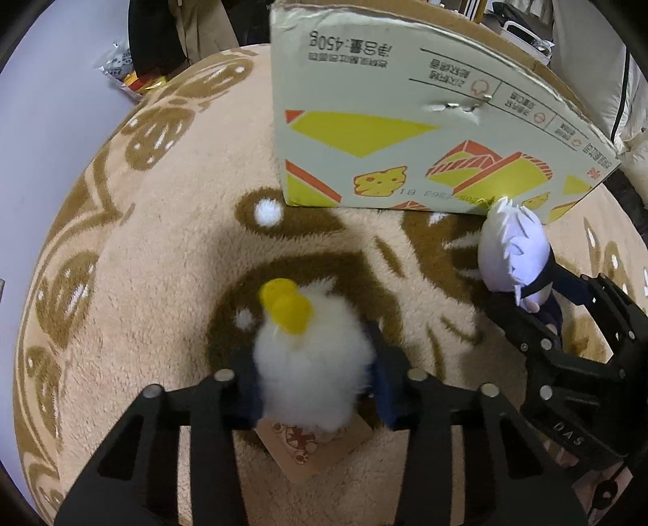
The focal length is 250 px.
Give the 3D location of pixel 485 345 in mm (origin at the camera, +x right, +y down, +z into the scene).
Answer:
(106, 52, 129)

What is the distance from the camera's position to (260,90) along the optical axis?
20.7cm

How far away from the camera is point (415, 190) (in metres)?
0.130

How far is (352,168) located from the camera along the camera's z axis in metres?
0.113

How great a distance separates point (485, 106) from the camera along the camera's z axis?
0.068m

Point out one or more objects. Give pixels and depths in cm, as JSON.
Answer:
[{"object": "fleece blanket", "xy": [170, 251], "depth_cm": 13.9}, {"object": "white fluffy chick", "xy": [312, 364], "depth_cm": 9.0}]

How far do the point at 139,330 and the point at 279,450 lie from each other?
0.108 meters

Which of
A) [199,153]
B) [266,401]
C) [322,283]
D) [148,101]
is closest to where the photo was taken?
[266,401]

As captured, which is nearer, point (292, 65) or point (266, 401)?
point (292, 65)

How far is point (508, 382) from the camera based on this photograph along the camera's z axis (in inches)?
4.66

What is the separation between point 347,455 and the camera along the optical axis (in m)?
0.105

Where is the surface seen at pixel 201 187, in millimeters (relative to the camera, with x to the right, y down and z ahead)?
(-84, -54, 157)

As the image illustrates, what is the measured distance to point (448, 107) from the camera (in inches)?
2.90

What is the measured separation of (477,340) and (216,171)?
0.212 meters

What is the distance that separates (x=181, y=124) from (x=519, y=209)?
290 millimetres

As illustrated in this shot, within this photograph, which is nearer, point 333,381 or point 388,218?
point 333,381

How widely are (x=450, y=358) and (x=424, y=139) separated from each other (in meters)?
0.120

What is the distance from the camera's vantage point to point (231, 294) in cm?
13.1
